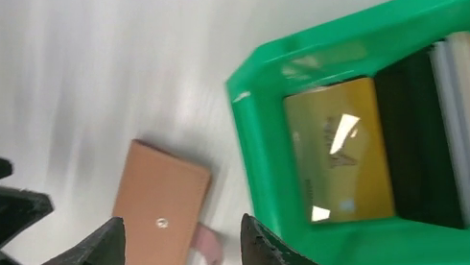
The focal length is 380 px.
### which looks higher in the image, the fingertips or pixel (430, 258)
The fingertips.

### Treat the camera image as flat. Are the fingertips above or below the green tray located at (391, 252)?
Above.

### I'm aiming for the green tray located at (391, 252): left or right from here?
Right.

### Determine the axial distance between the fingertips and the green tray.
1.0 cm.

